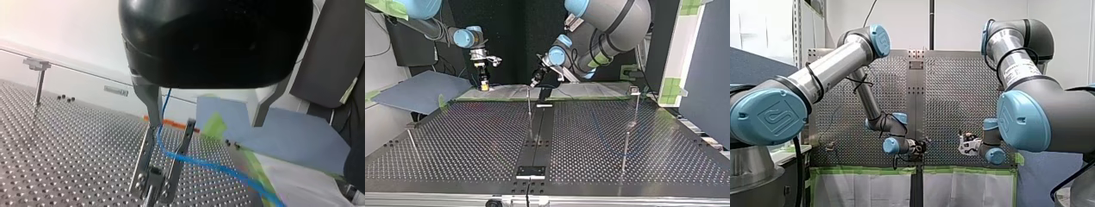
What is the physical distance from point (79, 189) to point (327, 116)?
1.261m

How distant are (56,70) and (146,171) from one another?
124.9 cm

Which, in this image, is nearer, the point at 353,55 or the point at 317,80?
the point at 353,55

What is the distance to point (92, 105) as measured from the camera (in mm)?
800

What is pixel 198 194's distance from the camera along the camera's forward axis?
0.436 metres

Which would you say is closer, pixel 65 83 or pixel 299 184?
pixel 299 184

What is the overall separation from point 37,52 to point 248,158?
1139 mm

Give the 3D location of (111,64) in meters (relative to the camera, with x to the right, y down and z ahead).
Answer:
(-0.385, -0.246, 1.362)

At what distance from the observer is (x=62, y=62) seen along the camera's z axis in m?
1.253

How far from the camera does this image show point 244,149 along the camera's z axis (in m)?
0.812

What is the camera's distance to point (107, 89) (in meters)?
1.276

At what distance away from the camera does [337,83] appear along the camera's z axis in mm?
1209

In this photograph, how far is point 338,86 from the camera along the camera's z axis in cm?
120.7

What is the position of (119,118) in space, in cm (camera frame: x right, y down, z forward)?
(-18.9, 2.0, 74.8)

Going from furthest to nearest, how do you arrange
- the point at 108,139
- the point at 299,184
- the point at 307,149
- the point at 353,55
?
the point at 353,55, the point at 307,149, the point at 299,184, the point at 108,139

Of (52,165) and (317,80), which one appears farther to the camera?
(317,80)

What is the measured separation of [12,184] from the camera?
0.330m

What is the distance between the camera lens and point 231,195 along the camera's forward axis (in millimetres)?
466

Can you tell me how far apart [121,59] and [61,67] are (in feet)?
0.935

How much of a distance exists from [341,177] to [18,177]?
0.883m

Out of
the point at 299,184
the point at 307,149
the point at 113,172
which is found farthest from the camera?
the point at 307,149

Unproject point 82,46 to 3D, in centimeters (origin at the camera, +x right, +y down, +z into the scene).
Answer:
(-53.2, -33.7, 135.4)

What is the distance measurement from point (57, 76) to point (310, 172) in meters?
1.147
